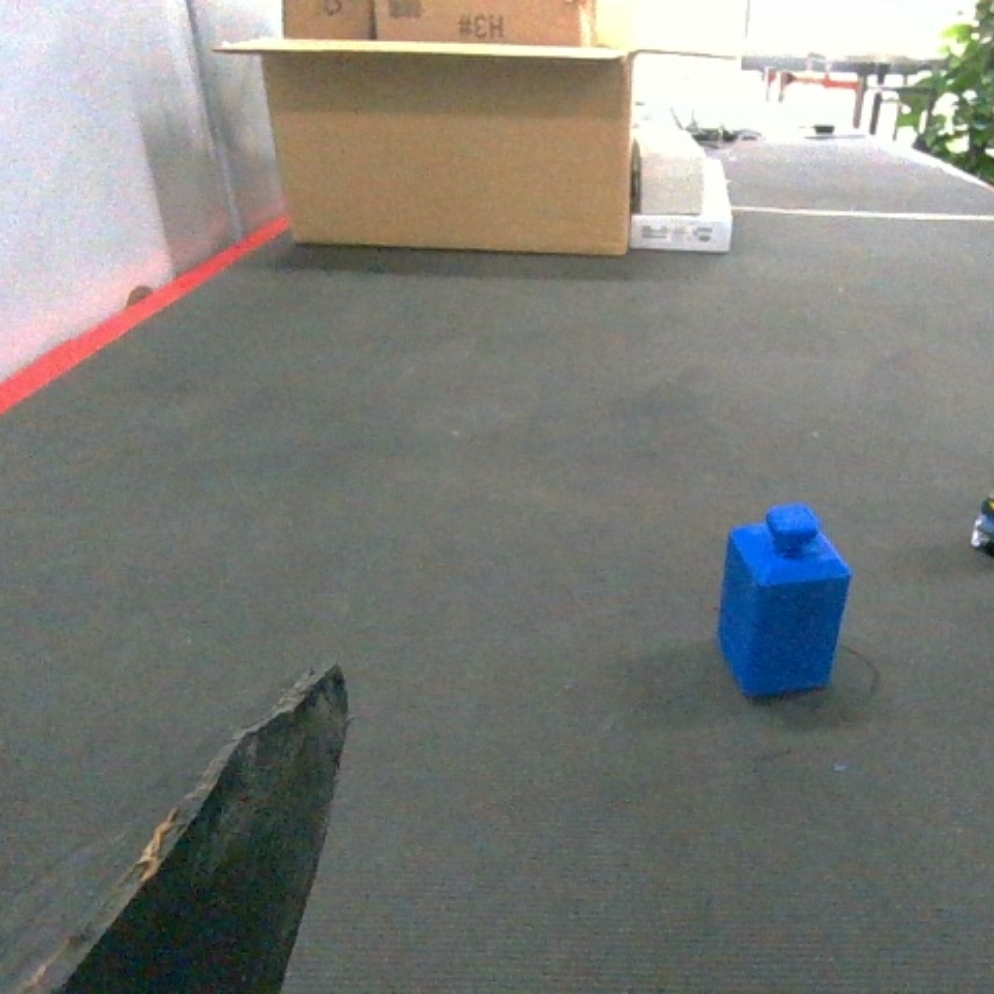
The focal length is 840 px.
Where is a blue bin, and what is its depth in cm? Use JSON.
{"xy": [785, 574], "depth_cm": 37.8}
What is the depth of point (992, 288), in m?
1.056
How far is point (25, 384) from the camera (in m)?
0.743
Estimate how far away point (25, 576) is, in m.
0.484
